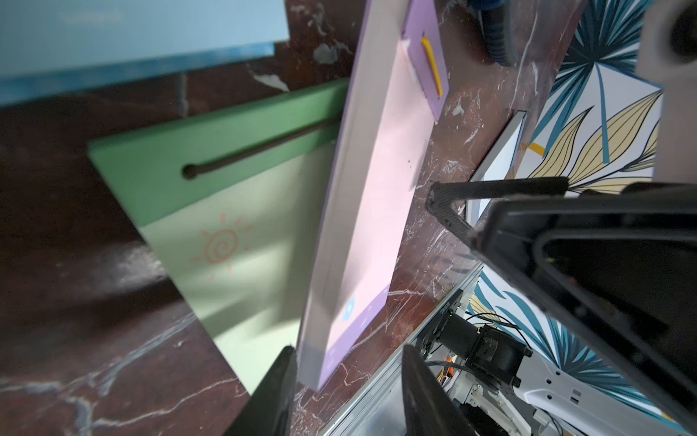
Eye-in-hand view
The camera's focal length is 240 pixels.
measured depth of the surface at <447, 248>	35.8 cm.
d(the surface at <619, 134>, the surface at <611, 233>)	67.6 cm.
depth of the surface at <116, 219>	7.1 cm.
